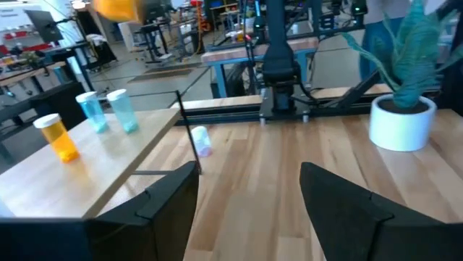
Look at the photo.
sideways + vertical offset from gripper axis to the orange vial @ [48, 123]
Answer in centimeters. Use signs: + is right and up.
(-24.5, -3.4)
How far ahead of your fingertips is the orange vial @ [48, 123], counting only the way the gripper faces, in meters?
0.183
